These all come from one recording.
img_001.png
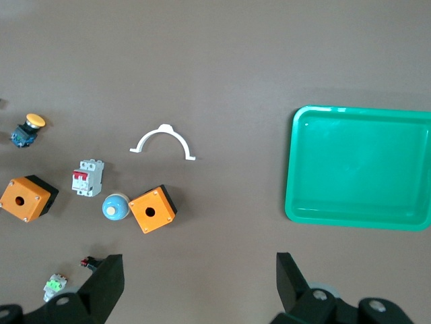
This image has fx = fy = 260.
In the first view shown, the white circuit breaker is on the left.
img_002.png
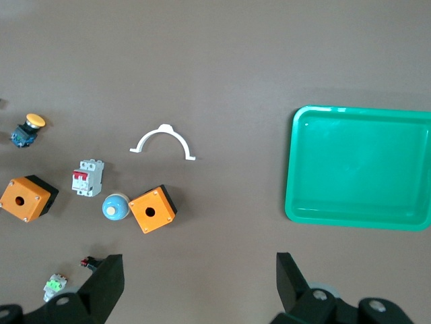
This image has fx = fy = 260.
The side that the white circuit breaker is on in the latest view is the left.
